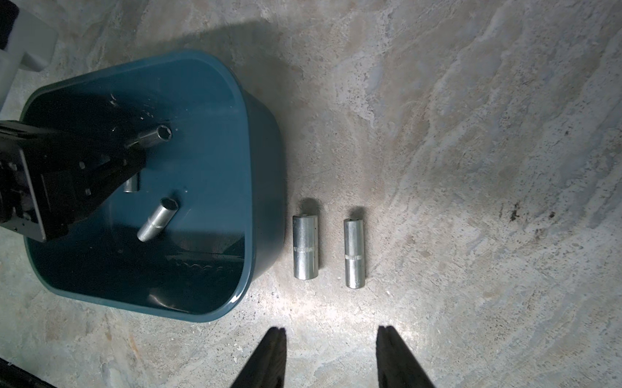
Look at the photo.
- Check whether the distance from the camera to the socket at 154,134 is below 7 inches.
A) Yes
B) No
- B
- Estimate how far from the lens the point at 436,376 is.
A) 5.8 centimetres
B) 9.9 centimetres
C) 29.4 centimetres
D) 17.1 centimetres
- D
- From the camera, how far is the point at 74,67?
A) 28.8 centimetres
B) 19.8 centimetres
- A
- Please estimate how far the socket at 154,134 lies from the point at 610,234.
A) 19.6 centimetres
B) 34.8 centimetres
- B
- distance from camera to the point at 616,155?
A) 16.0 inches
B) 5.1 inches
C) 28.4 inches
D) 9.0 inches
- B
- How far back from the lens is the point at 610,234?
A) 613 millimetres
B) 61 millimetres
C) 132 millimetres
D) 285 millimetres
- C
